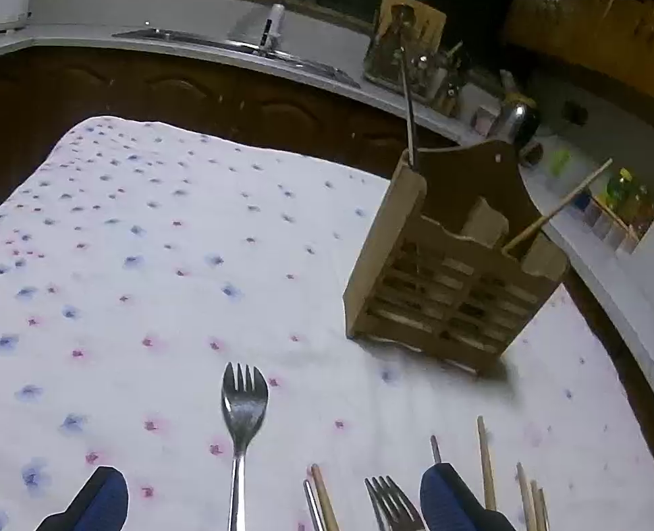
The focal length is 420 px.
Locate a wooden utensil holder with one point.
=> x=455, y=274
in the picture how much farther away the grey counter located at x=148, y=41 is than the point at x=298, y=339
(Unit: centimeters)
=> Approx. 79.1 cm.
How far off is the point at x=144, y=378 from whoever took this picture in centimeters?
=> Approx. 24.2 cm.
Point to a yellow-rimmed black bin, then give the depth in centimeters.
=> No yellow-rimmed black bin visible.
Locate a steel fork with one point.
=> x=239, y=503
